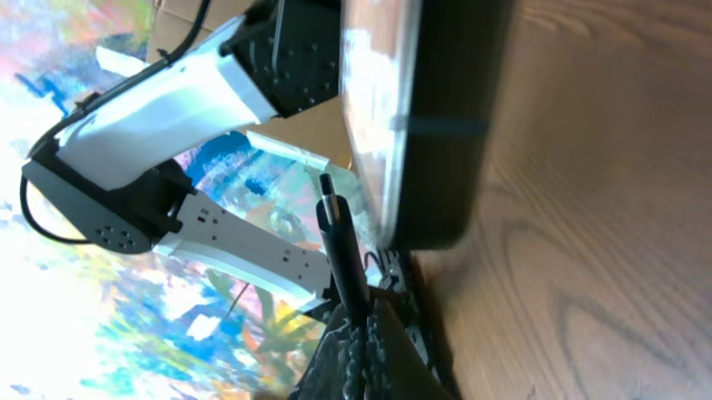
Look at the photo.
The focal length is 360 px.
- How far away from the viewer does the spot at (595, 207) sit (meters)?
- 0.318 m
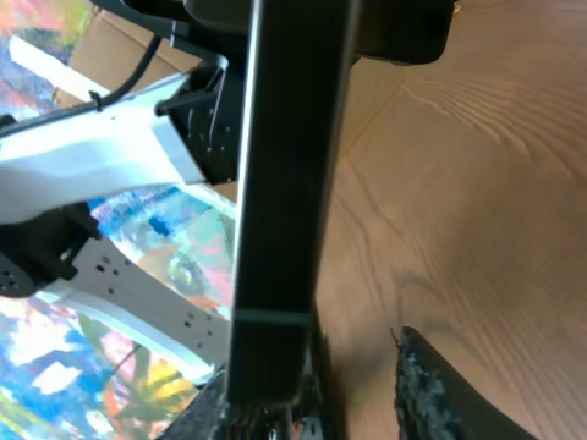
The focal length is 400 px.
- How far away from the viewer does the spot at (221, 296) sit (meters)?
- 1.132 m
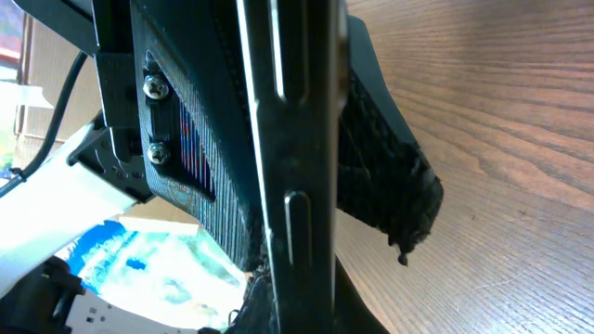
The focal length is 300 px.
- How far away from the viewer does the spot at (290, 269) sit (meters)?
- 0.063 m
